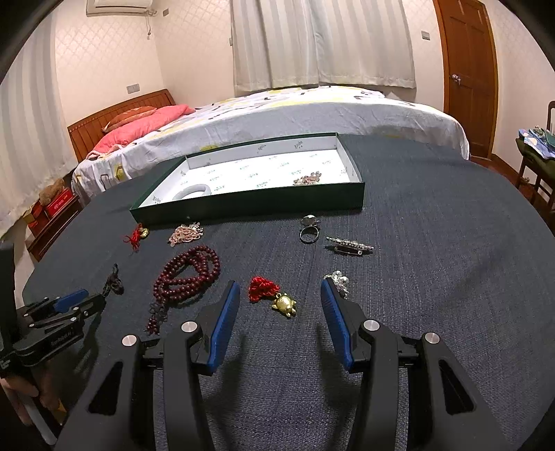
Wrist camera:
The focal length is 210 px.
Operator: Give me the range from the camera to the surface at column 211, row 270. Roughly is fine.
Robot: Its depth is about 8 in.
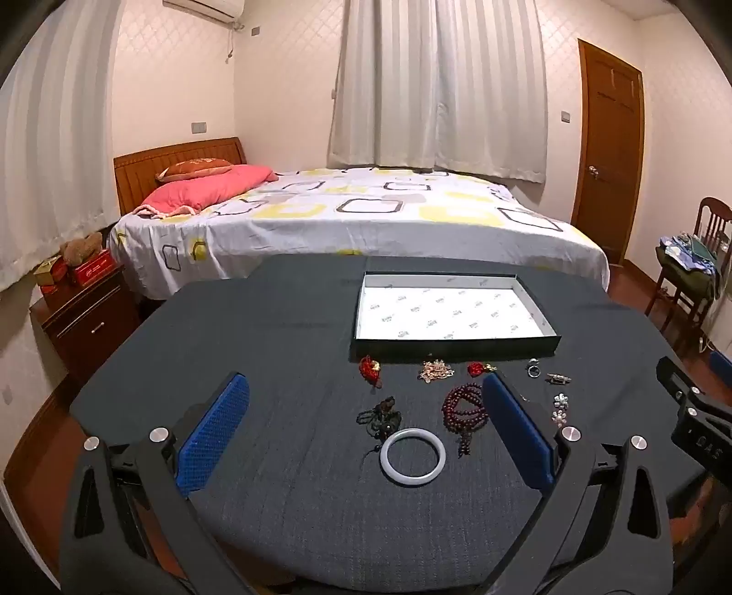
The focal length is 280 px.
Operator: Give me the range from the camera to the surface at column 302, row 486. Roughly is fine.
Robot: Its depth is about 9 in.
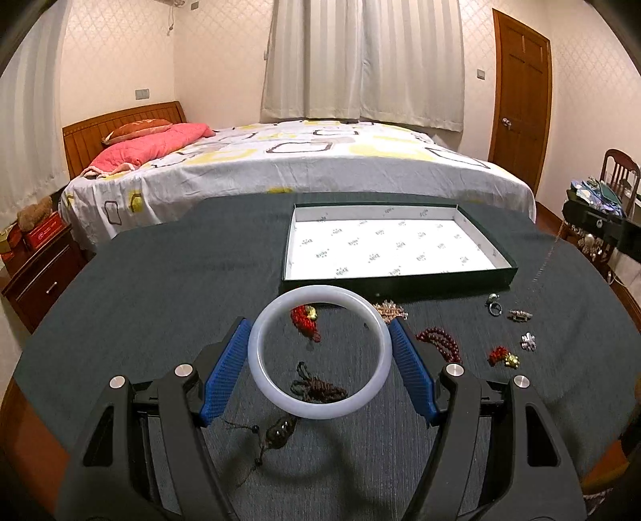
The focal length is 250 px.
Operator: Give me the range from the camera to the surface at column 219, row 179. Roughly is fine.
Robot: Its depth is about 26 in.
